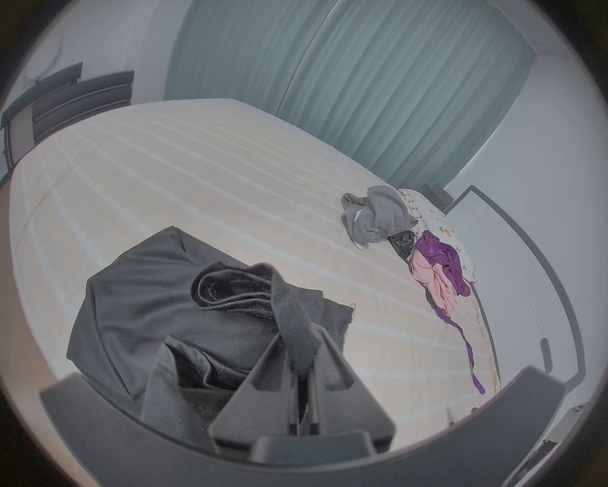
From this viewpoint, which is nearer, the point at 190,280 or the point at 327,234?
the point at 190,280

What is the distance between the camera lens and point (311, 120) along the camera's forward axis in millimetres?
1216

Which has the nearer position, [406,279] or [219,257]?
[219,257]

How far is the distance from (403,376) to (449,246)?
395 mm

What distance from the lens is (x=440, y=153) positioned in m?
1.08

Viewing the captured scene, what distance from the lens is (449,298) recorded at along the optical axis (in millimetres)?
365

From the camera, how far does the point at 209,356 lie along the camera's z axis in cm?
11.9

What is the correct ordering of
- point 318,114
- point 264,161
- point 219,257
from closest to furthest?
1. point 219,257
2. point 264,161
3. point 318,114

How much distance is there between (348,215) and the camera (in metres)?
0.40

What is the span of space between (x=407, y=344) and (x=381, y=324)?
0.08m

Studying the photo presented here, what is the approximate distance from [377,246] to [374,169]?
124.5 cm

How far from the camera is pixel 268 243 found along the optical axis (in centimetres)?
27.0

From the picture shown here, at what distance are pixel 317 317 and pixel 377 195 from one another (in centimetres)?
35.8

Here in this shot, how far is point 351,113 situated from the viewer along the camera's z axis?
1.10 m

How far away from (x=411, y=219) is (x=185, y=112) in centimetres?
99.5

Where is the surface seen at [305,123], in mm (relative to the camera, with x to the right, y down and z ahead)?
(20, -1056, 1244)

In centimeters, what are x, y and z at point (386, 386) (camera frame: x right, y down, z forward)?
(13.0, 22.3, 18.9)

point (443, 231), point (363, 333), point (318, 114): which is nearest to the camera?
point (363, 333)

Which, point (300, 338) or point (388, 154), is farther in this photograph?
point (388, 154)

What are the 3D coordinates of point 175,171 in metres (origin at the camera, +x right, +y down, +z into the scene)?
(-0.265, -0.149, 0.270)

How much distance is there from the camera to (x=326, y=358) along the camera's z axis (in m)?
0.06

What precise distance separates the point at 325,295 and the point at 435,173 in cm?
170.2

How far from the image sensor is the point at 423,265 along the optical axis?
0.41 meters
